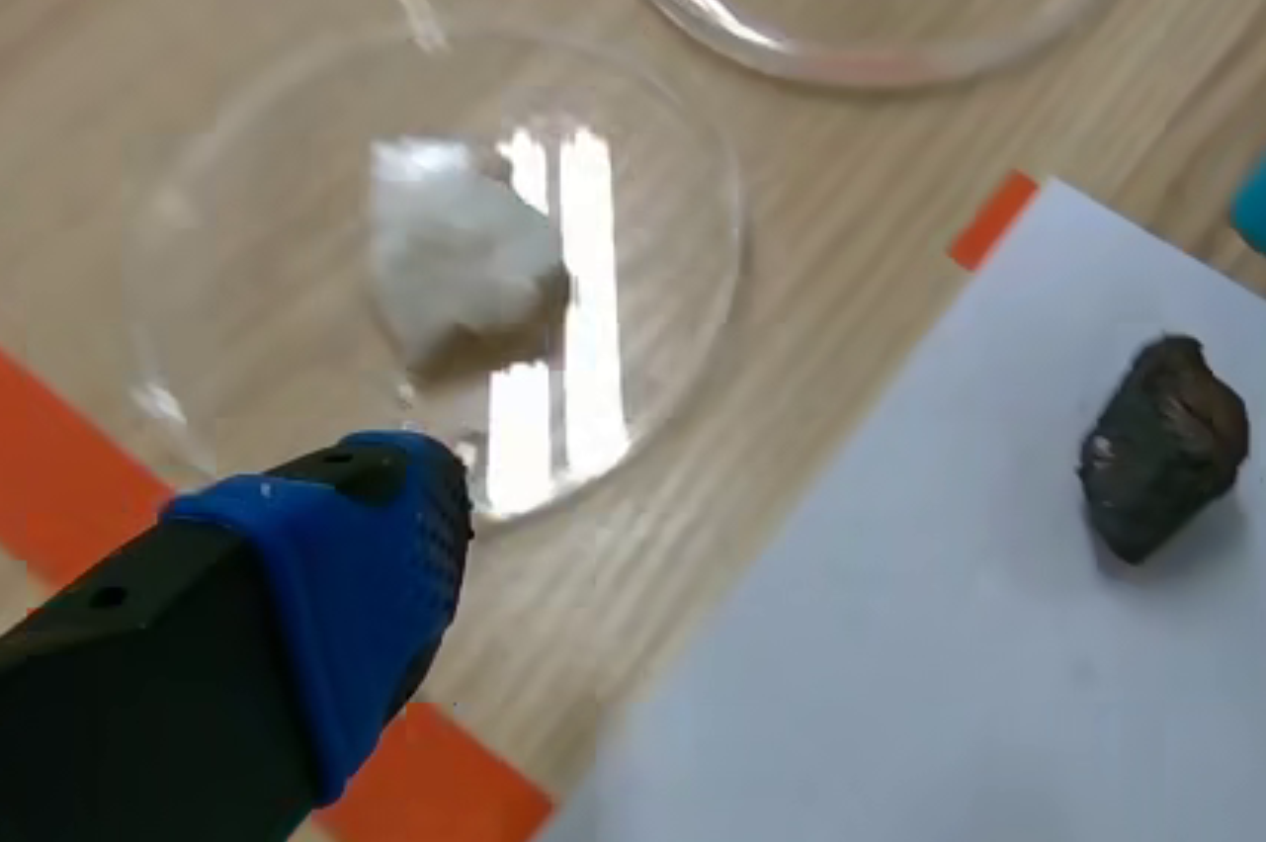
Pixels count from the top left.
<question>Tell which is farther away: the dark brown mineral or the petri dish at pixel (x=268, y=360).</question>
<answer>The petri dish</answer>
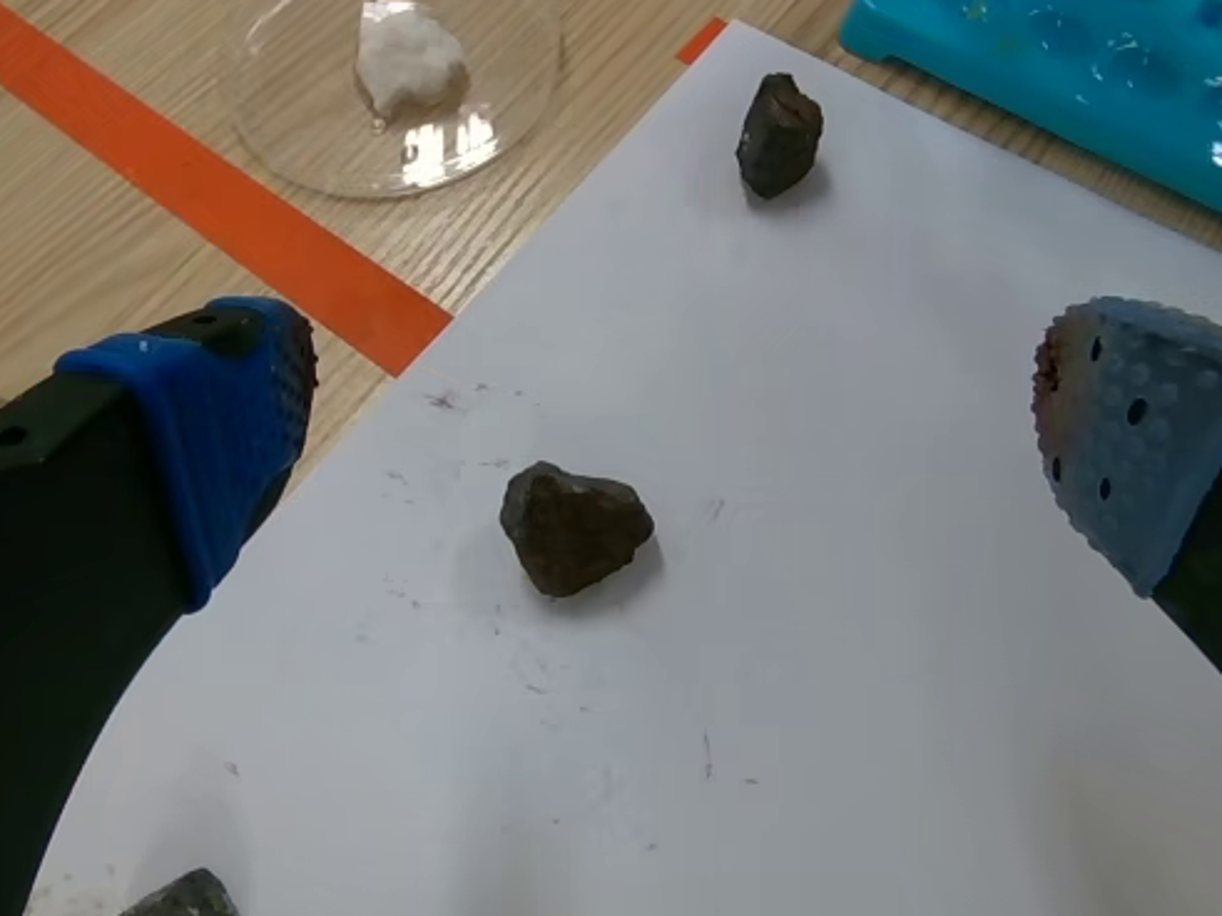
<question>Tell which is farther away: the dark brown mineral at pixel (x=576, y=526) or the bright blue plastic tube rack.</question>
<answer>The bright blue plastic tube rack</answer>
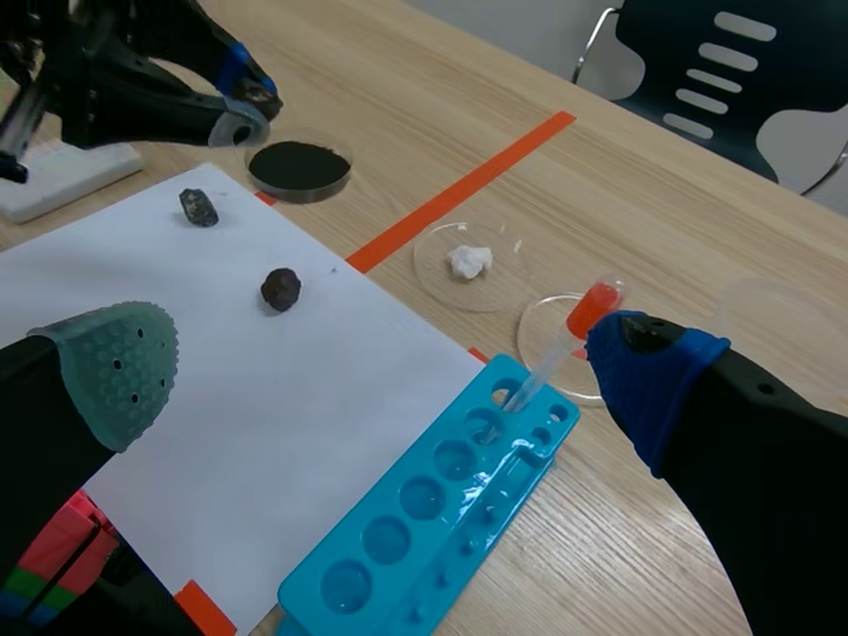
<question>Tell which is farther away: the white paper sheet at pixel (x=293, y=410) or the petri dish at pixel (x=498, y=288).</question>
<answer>The petri dish</answer>
